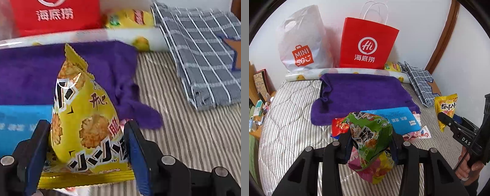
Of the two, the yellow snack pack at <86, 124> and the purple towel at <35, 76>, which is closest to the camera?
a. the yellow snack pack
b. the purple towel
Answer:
a
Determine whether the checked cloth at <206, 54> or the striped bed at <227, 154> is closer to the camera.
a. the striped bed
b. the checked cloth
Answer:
a
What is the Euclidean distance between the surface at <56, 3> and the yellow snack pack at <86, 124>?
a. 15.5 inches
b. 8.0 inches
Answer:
a
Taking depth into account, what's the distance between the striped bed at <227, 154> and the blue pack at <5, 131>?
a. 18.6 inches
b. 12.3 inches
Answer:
b
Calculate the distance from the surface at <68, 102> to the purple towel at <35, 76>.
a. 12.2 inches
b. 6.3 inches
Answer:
a
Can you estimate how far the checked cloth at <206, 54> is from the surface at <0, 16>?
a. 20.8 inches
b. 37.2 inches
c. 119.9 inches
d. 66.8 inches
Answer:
a
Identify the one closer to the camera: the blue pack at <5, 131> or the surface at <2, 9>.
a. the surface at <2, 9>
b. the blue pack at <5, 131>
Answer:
b
